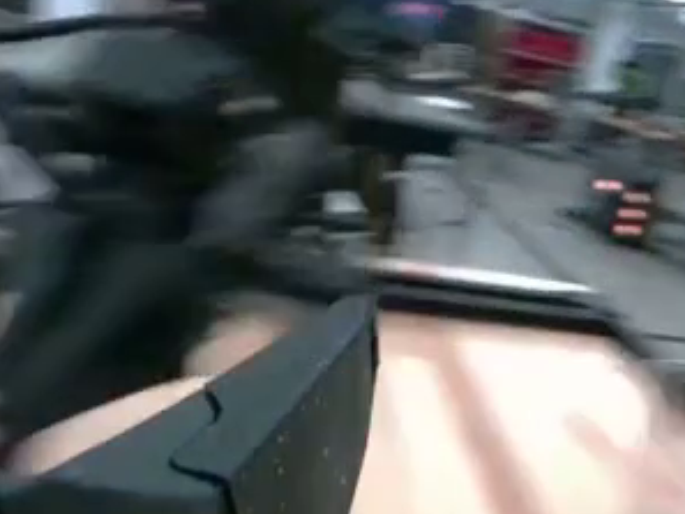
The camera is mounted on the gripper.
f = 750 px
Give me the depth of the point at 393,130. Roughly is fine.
About 125 cm
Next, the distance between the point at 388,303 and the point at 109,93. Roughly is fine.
About 51 cm
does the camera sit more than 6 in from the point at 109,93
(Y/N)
Y
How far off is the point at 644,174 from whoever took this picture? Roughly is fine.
About 471 cm
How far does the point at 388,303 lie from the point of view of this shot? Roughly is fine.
About 76 cm
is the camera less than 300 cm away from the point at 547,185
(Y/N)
N
